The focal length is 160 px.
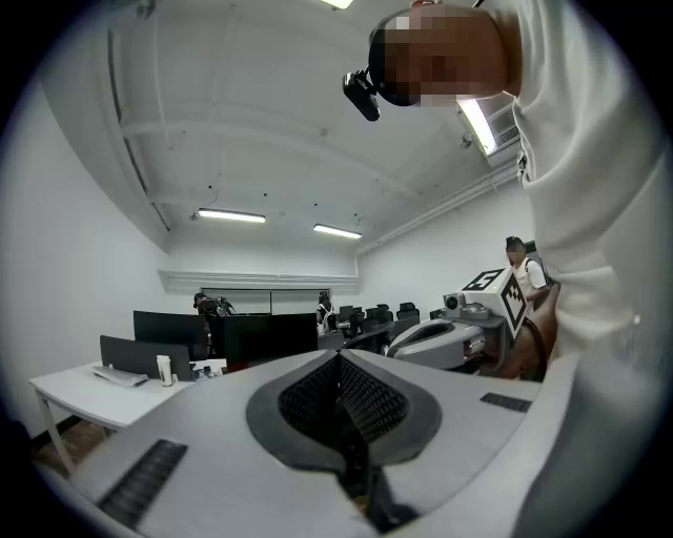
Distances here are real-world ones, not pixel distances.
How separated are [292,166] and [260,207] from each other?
53.22 inches

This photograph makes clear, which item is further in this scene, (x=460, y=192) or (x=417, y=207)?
(x=417, y=207)

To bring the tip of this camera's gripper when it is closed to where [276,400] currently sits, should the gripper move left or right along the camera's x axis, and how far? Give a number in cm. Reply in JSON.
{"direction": "left", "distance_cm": 3.0}

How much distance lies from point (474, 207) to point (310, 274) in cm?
403.1

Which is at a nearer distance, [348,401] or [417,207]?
[348,401]

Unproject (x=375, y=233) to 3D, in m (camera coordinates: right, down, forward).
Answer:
(1.122, -1.103, 4.521)

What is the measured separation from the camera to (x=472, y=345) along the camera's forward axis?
0.13m

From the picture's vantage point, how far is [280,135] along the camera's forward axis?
5.640 ft

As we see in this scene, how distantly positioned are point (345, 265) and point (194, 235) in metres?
4.39

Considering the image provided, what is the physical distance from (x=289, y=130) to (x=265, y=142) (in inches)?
16.15

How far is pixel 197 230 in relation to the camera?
3.26m

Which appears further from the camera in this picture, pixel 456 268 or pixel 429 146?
pixel 456 268

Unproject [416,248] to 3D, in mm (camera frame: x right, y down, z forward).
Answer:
(1828, -528, 3429)

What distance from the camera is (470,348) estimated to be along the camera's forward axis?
0.13 m

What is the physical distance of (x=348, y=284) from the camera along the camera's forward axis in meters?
4.95

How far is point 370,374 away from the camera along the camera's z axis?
0.232 ft

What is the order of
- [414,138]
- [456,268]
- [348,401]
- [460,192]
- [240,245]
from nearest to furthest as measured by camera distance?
[348,401] → [414,138] → [460,192] → [456,268] → [240,245]

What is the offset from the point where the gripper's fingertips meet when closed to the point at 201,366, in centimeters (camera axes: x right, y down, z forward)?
(-121.0, 78.7, 91.2)

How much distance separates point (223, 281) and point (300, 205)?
8.390 ft

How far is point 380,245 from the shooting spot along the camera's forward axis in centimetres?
439.4

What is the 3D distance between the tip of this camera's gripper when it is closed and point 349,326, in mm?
4322

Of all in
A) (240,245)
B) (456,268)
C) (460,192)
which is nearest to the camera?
(460,192)

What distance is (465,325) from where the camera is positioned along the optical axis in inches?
6.30

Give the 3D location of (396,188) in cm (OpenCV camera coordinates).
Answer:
(120.0, -168.0, 290.1)

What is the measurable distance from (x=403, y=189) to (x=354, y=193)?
3.328 ft

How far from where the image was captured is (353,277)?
4841 millimetres

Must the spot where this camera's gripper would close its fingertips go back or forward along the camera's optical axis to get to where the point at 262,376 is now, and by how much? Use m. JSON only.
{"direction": "back", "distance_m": 0.051}
